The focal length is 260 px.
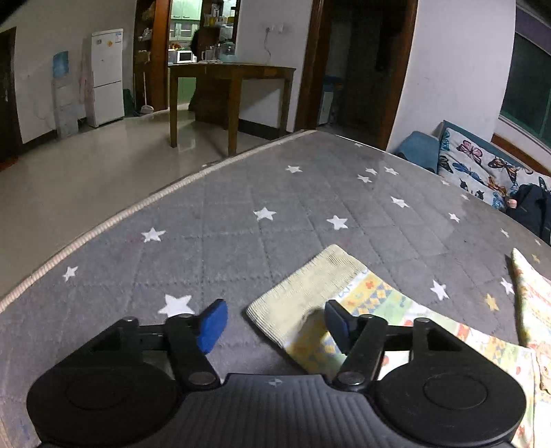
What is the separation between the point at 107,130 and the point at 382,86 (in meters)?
3.678

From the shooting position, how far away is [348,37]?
110.57 inches

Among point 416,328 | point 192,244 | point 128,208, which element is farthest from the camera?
point 128,208

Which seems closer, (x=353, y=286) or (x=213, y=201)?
(x=353, y=286)

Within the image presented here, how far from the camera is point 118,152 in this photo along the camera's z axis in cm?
191.4

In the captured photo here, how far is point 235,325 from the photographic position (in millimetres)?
164

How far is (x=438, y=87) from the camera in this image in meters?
1.337

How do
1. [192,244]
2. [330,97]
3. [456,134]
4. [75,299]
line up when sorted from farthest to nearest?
[330,97] > [456,134] > [192,244] > [75,299]

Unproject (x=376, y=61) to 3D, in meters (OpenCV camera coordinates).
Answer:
(1.358, -2.490, 2.688)

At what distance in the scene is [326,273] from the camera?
206mm

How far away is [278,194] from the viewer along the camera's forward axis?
0.985ft

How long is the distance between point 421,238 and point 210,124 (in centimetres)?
274.2

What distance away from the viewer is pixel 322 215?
27.5 centimetres

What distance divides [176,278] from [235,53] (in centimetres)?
273.0

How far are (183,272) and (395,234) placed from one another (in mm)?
222

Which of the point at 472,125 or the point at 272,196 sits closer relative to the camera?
the point at 272,196

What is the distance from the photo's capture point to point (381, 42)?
2495 millimetres

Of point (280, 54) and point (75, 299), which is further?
point (280, 54)

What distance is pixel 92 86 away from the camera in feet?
7.696

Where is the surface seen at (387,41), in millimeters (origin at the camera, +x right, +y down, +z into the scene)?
(1478, -2716, 2429)

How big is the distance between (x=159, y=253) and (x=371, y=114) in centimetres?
367.1

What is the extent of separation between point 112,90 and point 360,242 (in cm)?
403.3

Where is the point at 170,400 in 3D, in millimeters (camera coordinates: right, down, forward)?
(-25, 37, 48)
